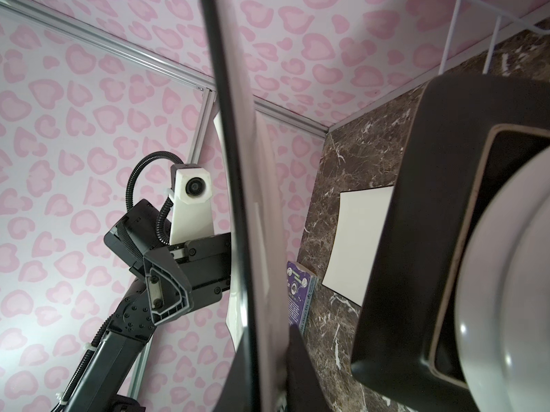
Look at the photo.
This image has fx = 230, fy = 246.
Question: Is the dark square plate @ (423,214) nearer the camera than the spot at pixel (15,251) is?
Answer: Yes

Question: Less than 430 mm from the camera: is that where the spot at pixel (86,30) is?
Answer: No

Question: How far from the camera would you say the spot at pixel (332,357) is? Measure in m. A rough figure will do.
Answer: ~0.48 m

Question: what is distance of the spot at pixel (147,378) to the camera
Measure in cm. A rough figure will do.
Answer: ~69 cm

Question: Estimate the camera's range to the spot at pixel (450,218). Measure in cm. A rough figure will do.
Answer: ~13 cm

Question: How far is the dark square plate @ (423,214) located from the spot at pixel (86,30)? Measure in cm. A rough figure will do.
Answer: ~86 cm

